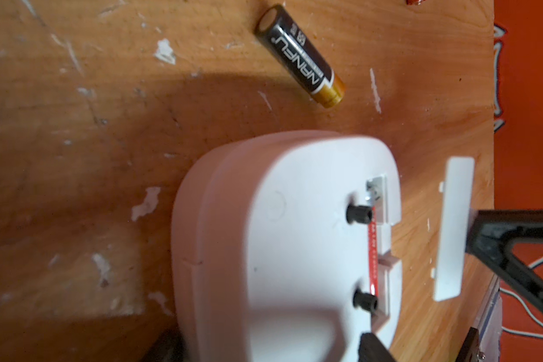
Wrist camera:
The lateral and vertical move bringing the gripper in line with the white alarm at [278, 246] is 0.2 cm right and 3.9 cm up.
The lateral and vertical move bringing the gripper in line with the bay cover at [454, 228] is 8.4 cm right and 1.0 cm up.
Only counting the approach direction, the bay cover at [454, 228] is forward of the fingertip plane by 4.8 cm.
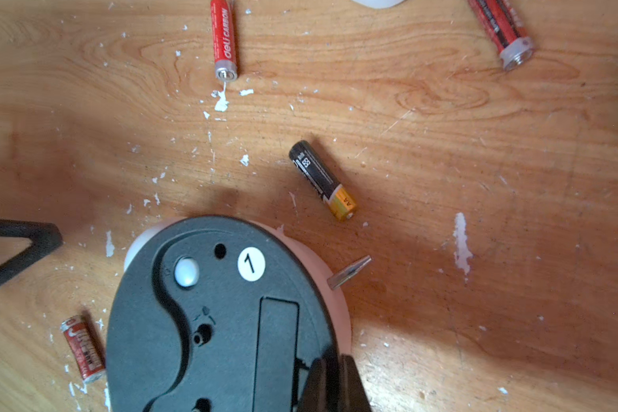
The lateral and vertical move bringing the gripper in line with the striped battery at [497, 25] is 7.5 cm right and 10.8 cm up.
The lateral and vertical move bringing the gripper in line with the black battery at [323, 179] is 0.7 cm left and 4.2 cm up.
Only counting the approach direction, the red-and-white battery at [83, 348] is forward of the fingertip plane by 7.6 cm.
